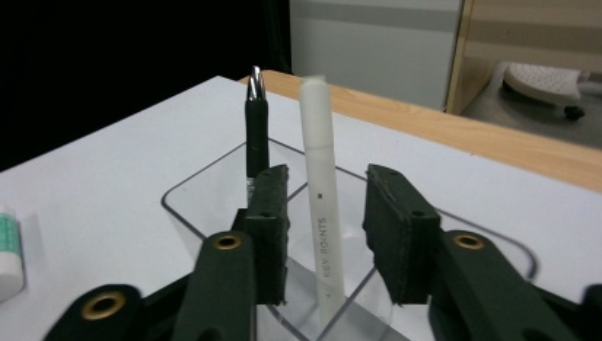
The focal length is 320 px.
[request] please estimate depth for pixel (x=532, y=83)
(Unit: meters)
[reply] 1.430 meters.
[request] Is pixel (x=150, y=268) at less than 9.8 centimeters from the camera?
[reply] No.
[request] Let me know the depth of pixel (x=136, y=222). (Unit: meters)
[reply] 0.273 meters.
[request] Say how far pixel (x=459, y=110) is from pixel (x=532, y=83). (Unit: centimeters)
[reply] 33.0 centimeters.
